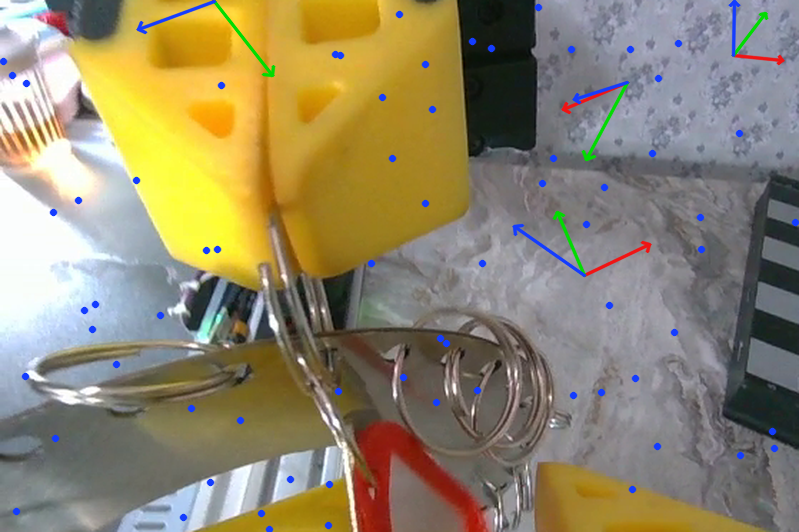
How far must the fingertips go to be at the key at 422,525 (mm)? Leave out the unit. 21
